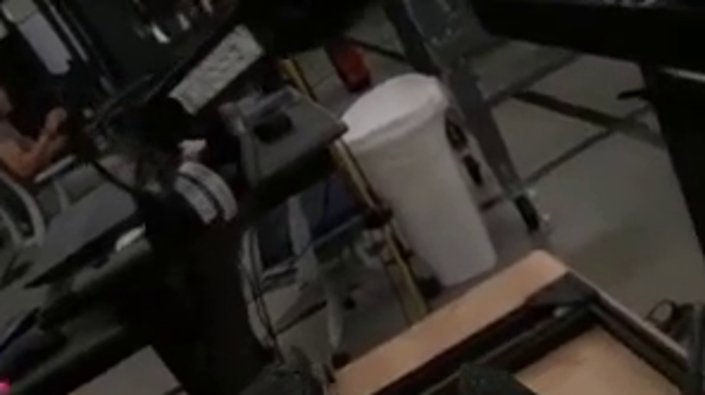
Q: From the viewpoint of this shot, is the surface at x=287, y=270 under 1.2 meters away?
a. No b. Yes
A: a.
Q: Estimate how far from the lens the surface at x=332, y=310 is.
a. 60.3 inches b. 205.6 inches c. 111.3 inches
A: c.
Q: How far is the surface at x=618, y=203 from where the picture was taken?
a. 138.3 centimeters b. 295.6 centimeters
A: b.
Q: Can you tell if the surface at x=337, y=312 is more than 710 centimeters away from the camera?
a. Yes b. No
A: b.
